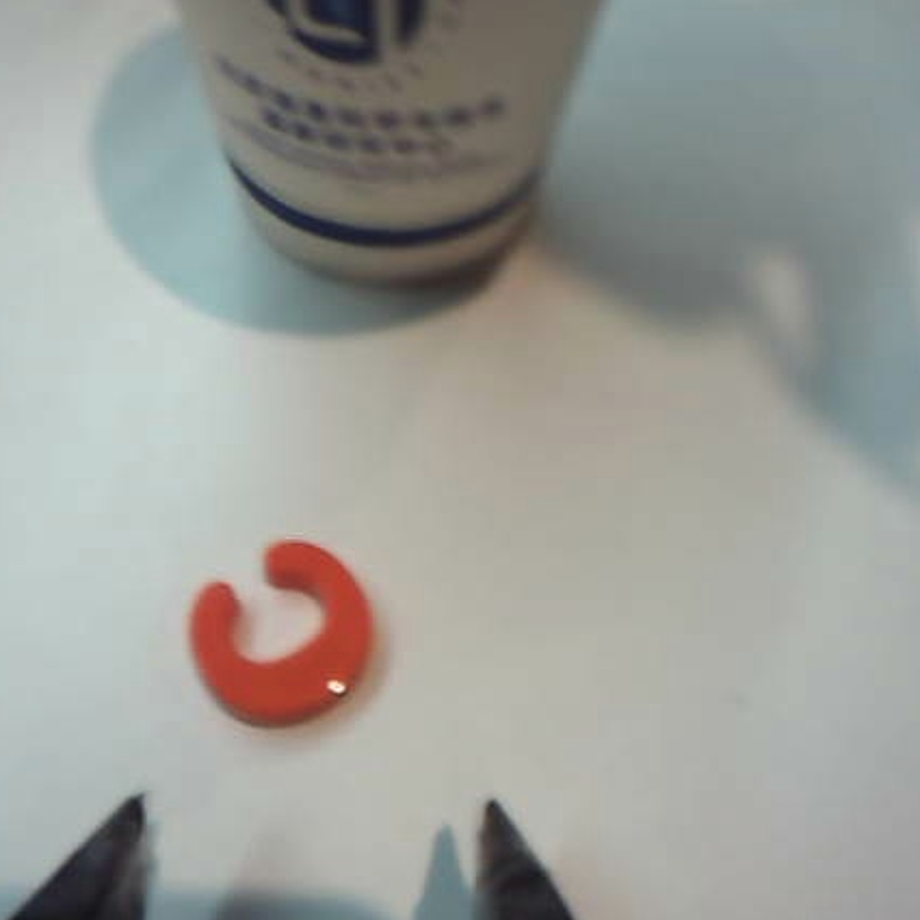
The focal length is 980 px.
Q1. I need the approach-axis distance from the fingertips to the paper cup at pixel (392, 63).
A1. About 5.5 cm.

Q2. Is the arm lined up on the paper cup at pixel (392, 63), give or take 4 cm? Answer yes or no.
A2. No.

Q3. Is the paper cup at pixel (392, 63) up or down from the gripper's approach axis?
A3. Up.

